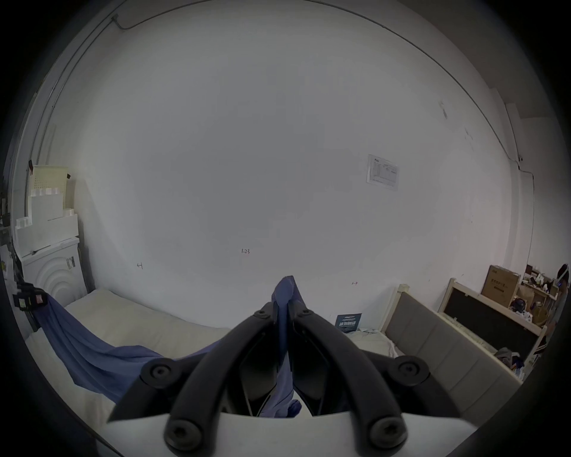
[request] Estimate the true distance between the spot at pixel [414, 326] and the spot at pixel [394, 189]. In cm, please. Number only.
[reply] 78.1
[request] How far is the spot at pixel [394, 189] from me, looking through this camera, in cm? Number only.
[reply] 82.5
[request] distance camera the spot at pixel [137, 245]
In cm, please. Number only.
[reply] 71.8
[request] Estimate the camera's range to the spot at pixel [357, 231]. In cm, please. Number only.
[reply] 83.5
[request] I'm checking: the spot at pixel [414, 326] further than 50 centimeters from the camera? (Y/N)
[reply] Y.
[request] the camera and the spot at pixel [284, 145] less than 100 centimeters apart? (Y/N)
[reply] Y.
